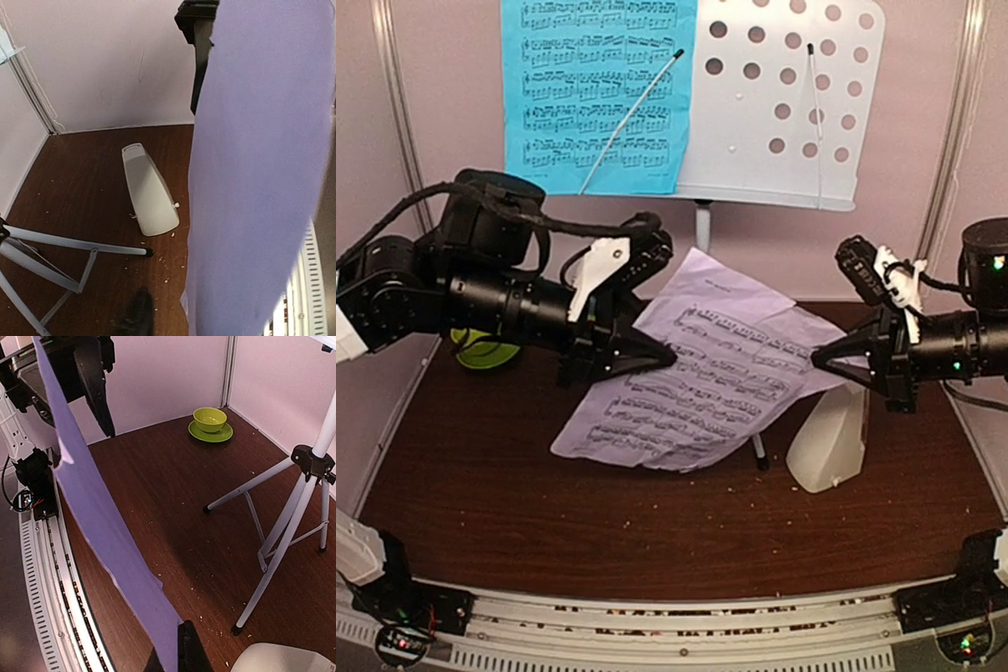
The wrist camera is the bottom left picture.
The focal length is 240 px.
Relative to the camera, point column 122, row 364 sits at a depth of 66.2 centimeters.
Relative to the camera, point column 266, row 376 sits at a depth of 68.8 centimeters.
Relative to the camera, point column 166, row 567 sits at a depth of 48.3 centimeters.
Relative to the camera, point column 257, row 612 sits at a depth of 41.2 centimeters.
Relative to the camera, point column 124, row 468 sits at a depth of 67.7 centimeters.
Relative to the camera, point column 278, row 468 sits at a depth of 32.1 centimeters.
